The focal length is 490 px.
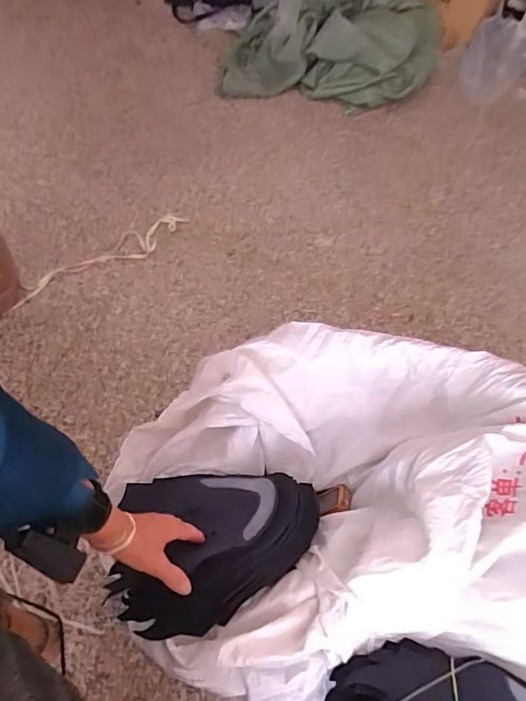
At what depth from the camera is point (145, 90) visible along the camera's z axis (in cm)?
142.5

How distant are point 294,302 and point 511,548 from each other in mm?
632

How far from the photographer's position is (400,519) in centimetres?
58.5

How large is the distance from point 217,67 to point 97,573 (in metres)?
1.30

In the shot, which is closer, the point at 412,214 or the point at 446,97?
the point at 412,214

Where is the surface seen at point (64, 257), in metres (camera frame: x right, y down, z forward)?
(-0.426, -0.194, 1.066)

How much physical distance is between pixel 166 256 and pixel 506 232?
771 millimetres

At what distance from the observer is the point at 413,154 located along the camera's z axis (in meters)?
1.32

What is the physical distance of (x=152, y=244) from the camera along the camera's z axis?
42.84 inches

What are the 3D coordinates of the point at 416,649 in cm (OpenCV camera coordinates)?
(18.5, 35.9, 56.1)

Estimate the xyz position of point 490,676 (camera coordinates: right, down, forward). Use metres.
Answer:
(0.250, 0.359, 0.516)

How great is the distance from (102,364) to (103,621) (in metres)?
0.46

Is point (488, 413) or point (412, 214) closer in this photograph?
point (488, 413)

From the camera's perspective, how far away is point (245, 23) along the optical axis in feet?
4.56

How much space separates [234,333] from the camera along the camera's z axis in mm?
990

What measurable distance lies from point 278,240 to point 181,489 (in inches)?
25.47

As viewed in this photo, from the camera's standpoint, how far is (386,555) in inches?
21.30

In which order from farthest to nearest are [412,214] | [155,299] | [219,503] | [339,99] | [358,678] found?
[339,99]
[412,214]
[155,299]
[219,503]
[358,678]

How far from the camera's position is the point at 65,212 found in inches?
44.85

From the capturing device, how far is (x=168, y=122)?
134.3 cm

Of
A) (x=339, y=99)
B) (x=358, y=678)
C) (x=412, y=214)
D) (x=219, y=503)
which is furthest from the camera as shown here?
(x=339, y=99)

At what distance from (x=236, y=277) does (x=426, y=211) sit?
19.13 inches
